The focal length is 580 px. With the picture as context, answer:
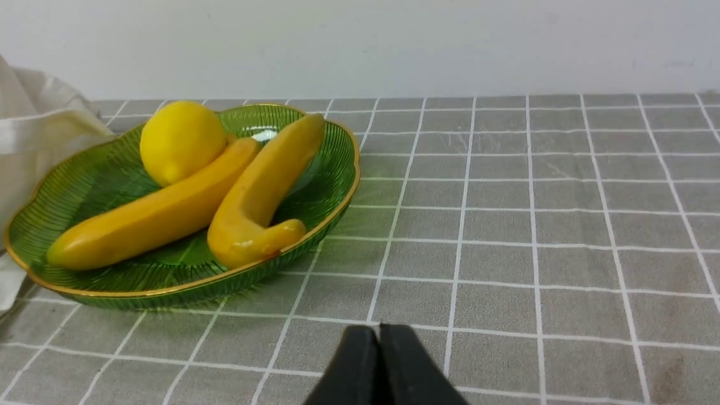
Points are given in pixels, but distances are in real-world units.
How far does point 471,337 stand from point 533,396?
0.165ft

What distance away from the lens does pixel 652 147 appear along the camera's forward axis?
1.679 feet

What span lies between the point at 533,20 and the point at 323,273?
1.124 feet

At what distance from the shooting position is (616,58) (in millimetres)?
584

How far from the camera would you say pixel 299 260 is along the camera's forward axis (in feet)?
1.350

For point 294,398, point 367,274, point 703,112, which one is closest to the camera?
point 294,398

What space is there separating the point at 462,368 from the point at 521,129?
0.301 metres

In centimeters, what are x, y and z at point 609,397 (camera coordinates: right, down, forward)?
(13.1, 10.3, 30.4)

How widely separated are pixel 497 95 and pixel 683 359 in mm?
365

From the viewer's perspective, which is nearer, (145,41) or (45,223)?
(45,223)

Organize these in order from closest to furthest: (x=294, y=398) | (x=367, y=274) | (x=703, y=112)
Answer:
(x=294, y=398) → (x=367, y=274) → (x=703, y=112)

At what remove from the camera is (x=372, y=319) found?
36.1 cm

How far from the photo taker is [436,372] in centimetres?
9.3

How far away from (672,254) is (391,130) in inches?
11.05

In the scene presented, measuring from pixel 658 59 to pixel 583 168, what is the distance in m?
0.176

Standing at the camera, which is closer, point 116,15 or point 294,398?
point 294,398

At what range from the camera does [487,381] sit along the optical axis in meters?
0.318

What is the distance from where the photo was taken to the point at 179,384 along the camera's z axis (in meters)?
0.327

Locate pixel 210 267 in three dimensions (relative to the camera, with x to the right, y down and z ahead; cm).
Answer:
(-10.3, 4.5, 39.9)

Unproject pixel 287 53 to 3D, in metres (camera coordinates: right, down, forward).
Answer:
(-0.078, -0.161, 0.632)

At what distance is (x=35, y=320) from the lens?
0.379 metres

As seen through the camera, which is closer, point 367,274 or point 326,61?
point 367,274

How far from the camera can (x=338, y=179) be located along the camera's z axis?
0.449m
